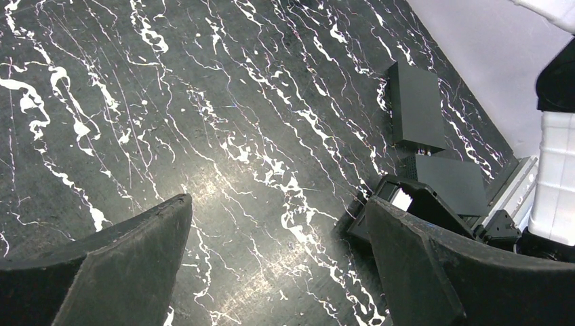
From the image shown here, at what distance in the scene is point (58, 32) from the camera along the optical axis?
0.37m

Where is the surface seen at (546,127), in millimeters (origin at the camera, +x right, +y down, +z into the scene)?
(318, -46, 348)

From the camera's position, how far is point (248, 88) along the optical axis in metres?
0.45

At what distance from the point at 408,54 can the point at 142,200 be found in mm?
566

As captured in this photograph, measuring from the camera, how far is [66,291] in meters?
0.06

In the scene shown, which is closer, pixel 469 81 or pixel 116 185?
pixel 116 185

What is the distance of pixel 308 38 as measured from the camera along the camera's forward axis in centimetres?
51.5

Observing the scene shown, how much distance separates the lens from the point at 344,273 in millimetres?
424

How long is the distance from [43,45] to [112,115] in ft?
0.39

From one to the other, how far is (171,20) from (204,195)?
0.870 feet

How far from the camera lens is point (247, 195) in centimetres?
40.1

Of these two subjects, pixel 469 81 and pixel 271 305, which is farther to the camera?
pixel 469 81

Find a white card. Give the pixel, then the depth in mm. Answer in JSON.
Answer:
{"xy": [402, 199], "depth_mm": 427}

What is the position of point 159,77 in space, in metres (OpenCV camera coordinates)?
(-0.169, -0.121, 0.399)

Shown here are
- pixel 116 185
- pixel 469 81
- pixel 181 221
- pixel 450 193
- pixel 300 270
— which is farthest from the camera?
pixel 469 81

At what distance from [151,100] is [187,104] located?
46 mm

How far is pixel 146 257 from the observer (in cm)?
10.1

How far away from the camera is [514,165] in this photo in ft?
2.10
